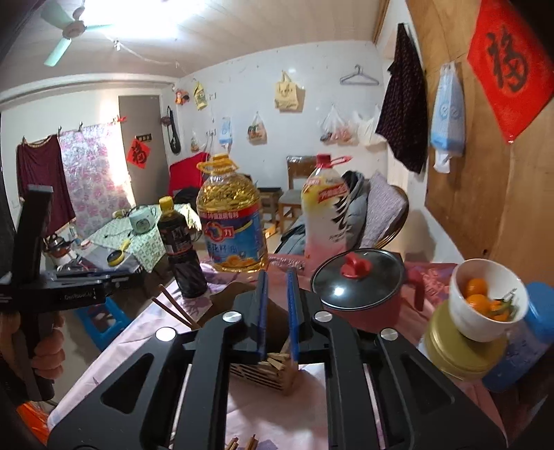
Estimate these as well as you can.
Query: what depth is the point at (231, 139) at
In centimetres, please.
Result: 251.8 centimetres.
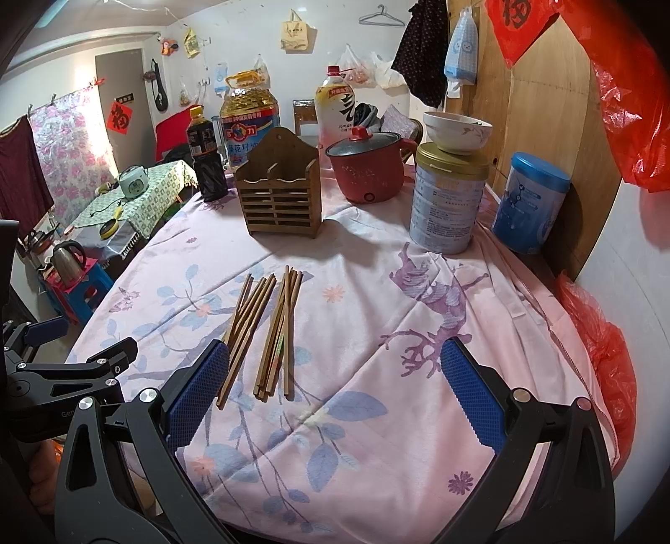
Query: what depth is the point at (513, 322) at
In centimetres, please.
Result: 28.8 centimetres.
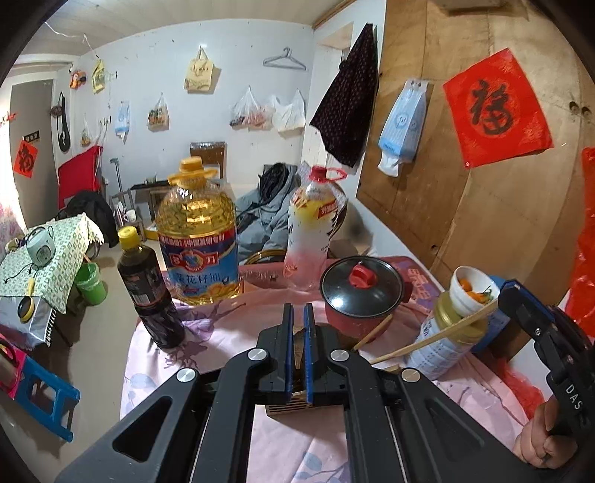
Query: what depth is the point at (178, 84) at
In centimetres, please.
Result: 151.8 centimetres.
